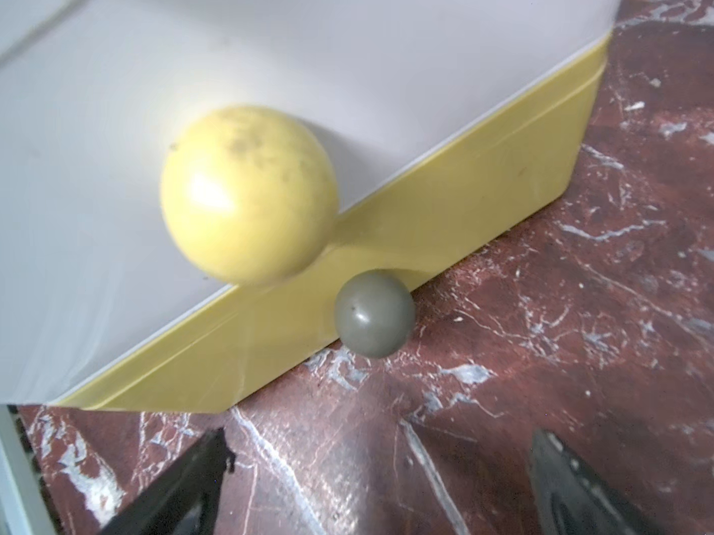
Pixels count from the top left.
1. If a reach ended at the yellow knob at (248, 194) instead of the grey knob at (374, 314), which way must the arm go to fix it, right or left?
Right
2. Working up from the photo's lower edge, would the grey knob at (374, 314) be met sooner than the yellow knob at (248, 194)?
Yes
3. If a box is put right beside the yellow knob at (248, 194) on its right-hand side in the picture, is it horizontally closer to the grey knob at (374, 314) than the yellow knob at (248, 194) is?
Yes
